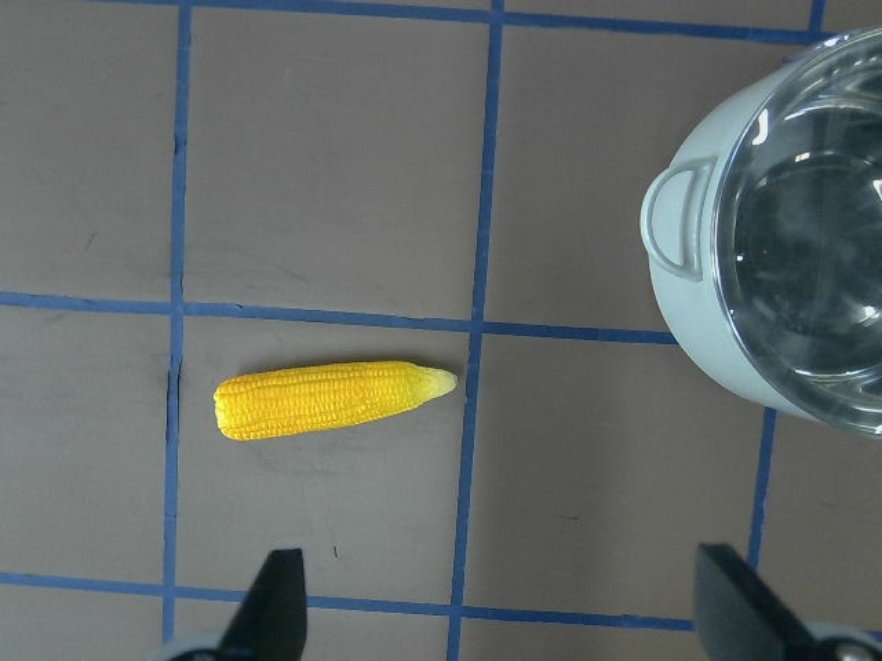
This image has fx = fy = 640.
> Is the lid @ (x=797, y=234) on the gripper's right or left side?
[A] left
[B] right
[B] right
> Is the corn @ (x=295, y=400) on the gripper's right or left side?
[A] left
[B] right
[A] left
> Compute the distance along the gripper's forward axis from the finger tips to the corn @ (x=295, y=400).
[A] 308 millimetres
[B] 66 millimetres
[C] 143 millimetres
[A] 308 millimetres
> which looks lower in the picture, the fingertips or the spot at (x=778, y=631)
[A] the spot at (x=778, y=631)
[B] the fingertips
[A] the spot at (x=778, y=631)
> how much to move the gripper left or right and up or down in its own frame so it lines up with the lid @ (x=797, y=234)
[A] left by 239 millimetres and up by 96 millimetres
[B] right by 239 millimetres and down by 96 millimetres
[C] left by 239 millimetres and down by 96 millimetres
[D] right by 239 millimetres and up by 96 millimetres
[D] right by 239 millimetres and up by 96 millimetres
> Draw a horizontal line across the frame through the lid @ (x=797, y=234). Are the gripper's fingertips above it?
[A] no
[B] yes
[A] no
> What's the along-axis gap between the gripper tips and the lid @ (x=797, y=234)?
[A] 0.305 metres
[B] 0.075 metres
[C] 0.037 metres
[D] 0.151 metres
[A] 0.305 metres
